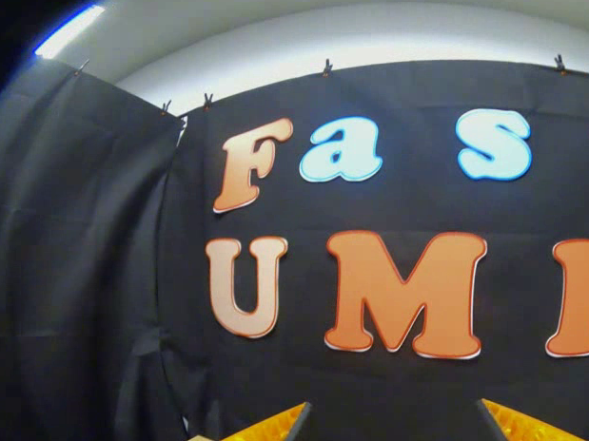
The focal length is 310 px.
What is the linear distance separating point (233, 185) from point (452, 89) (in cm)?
75.8

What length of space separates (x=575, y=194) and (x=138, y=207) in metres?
1.398

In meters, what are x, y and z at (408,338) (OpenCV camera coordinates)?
(0.243, 0.298, 0.605)

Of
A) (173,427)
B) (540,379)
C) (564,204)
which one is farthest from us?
(173,427)

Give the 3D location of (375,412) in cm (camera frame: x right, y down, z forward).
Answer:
(16.0, 51.1, 58.2)

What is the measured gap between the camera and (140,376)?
90.1cm

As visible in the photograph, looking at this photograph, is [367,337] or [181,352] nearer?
[367,337]

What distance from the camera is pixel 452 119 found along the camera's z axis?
74.5 centimetres

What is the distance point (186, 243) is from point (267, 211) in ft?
1.180

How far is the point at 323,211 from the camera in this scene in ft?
2.701

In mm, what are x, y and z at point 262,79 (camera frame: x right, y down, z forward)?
(-203, -748, 1312)

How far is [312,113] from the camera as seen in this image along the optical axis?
3.239ft

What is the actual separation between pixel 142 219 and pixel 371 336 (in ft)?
3.178

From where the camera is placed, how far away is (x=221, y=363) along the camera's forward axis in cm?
87.6

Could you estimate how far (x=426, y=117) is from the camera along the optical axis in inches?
30.81

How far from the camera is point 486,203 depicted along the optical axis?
2.041 feet

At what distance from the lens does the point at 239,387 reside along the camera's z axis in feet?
2.686

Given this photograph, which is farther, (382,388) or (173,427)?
(173,427)

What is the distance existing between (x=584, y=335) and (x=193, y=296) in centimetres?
113.0

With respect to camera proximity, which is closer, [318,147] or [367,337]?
[367,337]

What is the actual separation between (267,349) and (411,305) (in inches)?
16.55

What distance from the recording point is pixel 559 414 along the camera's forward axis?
36.3 cm

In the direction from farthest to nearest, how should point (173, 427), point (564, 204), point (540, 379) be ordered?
point (173, 427), point (564, 204), point (540, 379)
